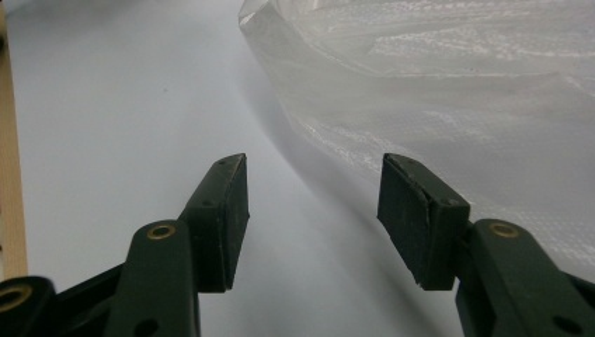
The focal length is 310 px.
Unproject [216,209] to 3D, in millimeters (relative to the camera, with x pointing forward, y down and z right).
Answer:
(70, 10, -18)

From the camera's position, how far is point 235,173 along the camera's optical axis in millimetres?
89

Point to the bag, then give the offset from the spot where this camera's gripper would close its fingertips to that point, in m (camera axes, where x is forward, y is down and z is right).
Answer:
(455,106), offset (0.034, -0.037, 0.068)

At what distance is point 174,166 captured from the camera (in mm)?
177

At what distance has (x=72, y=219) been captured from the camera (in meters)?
0.180

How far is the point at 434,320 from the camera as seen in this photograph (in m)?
0.109

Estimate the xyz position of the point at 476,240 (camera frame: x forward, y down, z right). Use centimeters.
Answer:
(6.6, 1.6, 3.9)

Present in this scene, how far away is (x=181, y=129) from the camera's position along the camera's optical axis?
0.189m

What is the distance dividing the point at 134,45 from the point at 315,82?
6.73 inches

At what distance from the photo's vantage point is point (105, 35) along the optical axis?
27.3 centimetres

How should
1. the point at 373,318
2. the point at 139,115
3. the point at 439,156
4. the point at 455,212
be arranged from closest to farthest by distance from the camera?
the point at 455,212 → the point at 373,318 → the point at 439,156 → the point at 139,115

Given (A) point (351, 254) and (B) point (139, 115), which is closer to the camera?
(A) point (351, 254)

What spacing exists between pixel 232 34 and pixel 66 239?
17.0 cm

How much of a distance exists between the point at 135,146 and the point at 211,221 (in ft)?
0.498

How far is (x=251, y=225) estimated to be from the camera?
147mm

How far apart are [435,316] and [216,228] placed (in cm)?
8.9

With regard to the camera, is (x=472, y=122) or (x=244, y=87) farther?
(x=244, y=87)

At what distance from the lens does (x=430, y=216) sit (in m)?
0.071
